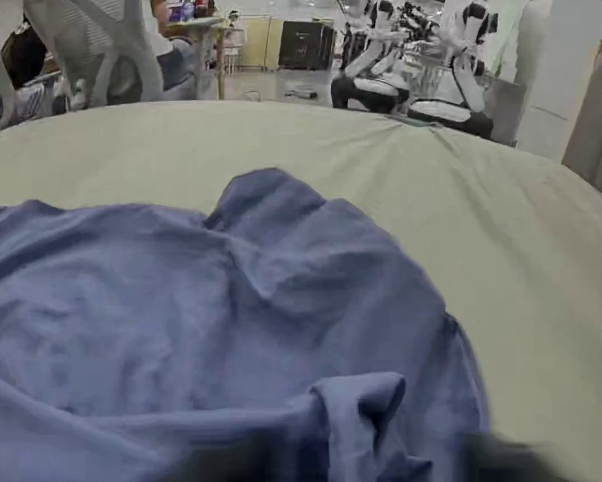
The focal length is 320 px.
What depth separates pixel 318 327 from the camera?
0.15 meters

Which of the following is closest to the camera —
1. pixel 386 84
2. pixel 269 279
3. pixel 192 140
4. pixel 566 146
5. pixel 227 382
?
pixel 227 382

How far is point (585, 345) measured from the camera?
0.488 feet

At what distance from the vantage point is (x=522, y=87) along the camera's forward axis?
210.8 cm

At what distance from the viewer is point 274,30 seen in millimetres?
5714

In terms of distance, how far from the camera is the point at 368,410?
0.334 feet

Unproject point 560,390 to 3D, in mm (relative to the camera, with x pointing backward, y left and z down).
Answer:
(-125, -145, 82)

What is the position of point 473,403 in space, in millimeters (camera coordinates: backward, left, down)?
(-116, -76, 73)

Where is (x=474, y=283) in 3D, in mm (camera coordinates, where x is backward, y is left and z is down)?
(-204, -124, 28)

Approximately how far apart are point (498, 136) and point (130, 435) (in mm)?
3272

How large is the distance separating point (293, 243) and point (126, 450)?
0.460 feet

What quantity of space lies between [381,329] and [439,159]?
391mm

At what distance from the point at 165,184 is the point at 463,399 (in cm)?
32.5

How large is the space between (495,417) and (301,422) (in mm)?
98

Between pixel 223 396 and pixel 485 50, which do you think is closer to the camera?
pixel 223 396

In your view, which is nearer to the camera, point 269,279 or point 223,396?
point 223,396

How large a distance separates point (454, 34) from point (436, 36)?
13.8 cm

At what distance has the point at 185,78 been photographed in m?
1.05

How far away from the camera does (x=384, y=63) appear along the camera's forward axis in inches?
123.05

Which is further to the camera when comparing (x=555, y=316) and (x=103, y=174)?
(x=103, y=174)

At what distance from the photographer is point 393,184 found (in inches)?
13.42

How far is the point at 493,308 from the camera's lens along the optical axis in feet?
0.60

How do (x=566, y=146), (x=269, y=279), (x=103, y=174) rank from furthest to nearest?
(x=566, y=146), (x=103, y=174), (x=269, y=279)
